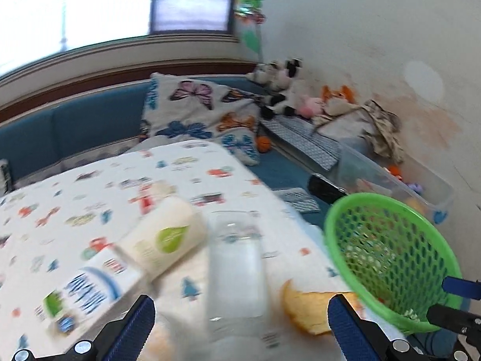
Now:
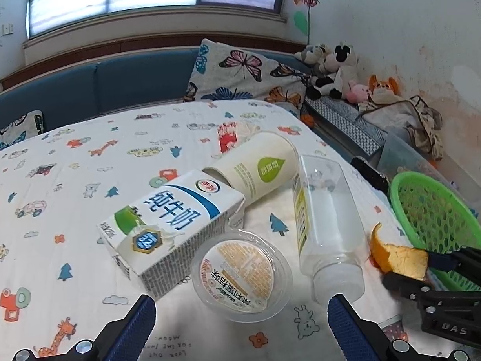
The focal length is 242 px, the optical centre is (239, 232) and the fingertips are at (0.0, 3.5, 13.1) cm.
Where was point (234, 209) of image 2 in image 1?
[136, 287]
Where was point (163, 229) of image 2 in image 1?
[77, 314]
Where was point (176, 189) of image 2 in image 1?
[90, 271]
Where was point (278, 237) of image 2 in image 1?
[188, 303]
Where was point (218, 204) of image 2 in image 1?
[120, 286]
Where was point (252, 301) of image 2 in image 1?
out of view
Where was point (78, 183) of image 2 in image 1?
[28, 256]
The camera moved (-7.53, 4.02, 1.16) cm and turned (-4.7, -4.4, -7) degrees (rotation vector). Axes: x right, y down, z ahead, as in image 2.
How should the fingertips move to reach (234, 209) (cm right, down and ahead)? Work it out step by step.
In image 1: (136, 287)
Lens distortion: too large to triangulate
Estimated depth ≈ 19.3 cm
Right of the camera = (x − centre x) × depth ÷ focal length = (234 − 239) × 19.3 ÷ 242 = -0.4 cm
Down from the camera = (y − centre y) × depth ÷ focal length = (209 − 232) × 19.3 ÷ 242 = -1.8 cm
Offset = (right, down, depth) − fingertips = (-0.4, -1.8, 19.3) − (0.0, 3.5, 13.1) = (-0.4, -5.3, 6.2) cm
Between the fingers? no
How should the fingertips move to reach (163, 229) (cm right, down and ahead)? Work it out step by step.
In image 1: (77, 314)
Lens distortion: too large to triangulate
Estimated depth ≈ 16.4 cm
Right of the camera = (x − centre x) × depth ÷ focal length = (163 − 239) × 16.4 ÷ 242 = -5.2 cm
Down from the camera = (y − centre y) × depth ÷ focal length = (229 − 232) × 16.4 ÷ 242 = -0.2 cm
Offset = (right, down, depth) − fingertips = (-5.2, -0.2, 16.4) − (0.0, 3.5, 13.1) = (-5.2, -3.7, 3.3) cm
Between the fingers? no
